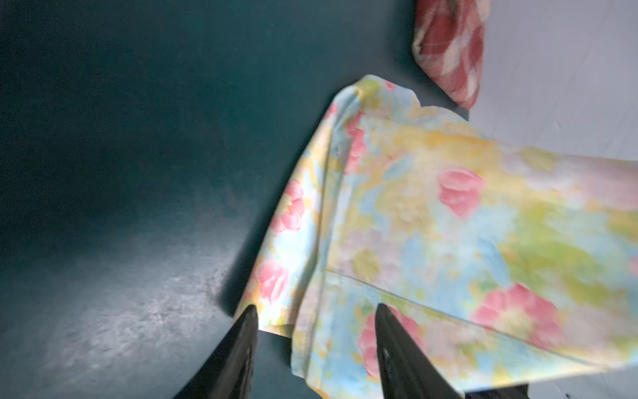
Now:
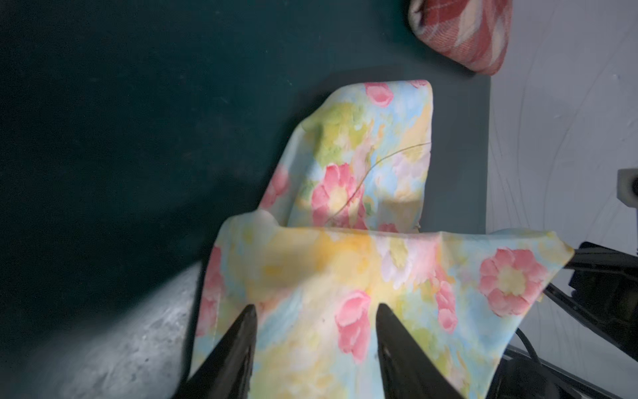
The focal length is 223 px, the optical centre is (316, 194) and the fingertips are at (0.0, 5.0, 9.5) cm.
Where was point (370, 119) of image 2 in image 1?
[383, 95]
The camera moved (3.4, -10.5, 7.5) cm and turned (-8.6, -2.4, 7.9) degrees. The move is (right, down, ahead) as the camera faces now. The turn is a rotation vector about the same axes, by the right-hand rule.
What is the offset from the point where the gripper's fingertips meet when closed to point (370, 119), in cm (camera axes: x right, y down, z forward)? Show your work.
In image 1: (383, 95)
Lens distortion: small
Without the rotation = (383, 95) rotated by (8.6, 2.4, -7.9) degrees = (381, 40)
Shift in y = 40 − 119 = -79 px
Pixels from centre = 40 − 194 = -154 px
Depth = (focal length × move down − pixels from centre × move ahead) / shift = (223 × (-10.5) − (-154) × 7.5) / (-79) = (-2341.5 − (-1155)) / (-79) = -1186.5 / (-79) = 15.0 cm
Right of the camera ≈ 3.6 cm
Down from the camera ≈ -4.7 cm
Offset = (right, down, depth) − fingertips = (3.6, -4.7, 15.0) − (0.0, 5.0, 9.5) = (3.6, -9.7, 5.5) cm
Between the fingers? no
